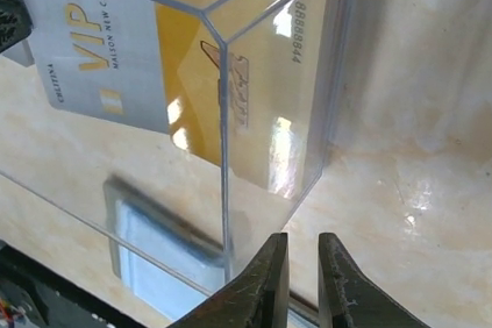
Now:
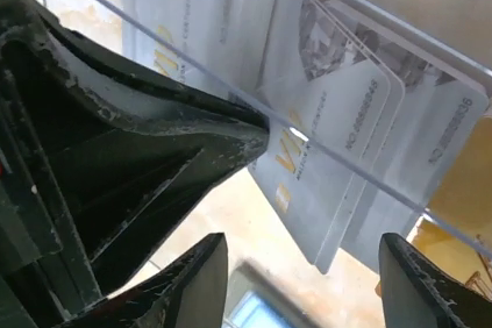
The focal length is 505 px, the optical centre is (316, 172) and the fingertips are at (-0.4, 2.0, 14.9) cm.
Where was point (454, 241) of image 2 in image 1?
[190, 54]
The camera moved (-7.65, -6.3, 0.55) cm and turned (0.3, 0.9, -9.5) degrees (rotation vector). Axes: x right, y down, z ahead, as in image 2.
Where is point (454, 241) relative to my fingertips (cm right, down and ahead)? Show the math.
Same point in image 1: (190, 54)
Lens distortion: small
With the camera's turn undone = (190, 54) rotated by (-0.3, -0.9, 9.5) degrees = (203, 36)
Parallax in x = 203 − 454 = -251 px
Pixels from centre = 203 − 316 = -113 px
Depth = (focal length × move right − pixels from centre × move ahead) ÷ parallax = (505 × (-7.65) − (-113) × 0.55) ÷ (-251) = (-3863.25 − (-62.15)) ÷ (-251) = -3801.1 ÷ (-251) = 15.1 cm
Right of the camera = (x − centre x) × depth ÷ focal length = (454 − 316) × 15.1 ÷ 505 = 4.1 cm
Down from the camera = (y − centre y) × depth ÷ focal length = (241 − 172) × 15.1 ÷ 505 = 2.1 cm
From the fingertips = (right, down, depth) − fingertips = (4.1, 2.1, 15.1) − (-0.4, 2.0, 14.9) = (4.5, 0.1, 0.2) cm
Between the fingers? maybe
